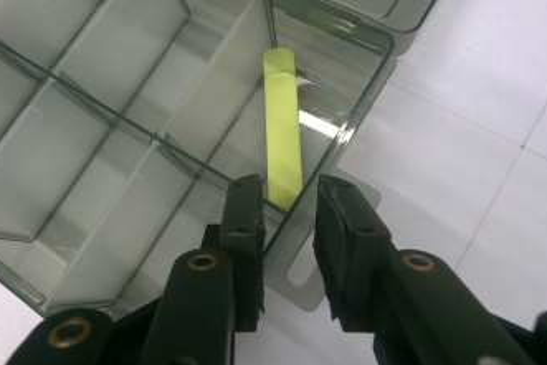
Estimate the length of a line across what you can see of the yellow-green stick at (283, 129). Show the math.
Actual size ≈ 1.3 cm
Opposite edges: (266, 130), (299, 129)
Size in pixels = √((299 − 266)² + (130 − 129)²) = 33 px
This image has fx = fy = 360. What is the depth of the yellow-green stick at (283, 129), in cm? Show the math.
Distance = focal length × actual size ÷ size in pixels = 360 × 1.3 ÷ 33 = 14.2 cm
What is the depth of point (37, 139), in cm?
13.3
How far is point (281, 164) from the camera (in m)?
0.137
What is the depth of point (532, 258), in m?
0.128
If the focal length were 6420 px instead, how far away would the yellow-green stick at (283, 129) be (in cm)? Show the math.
Distance = focal length × actual size ÷ size in pixels = 6420 × 1.3 ÷ 33 = 252.9 cm
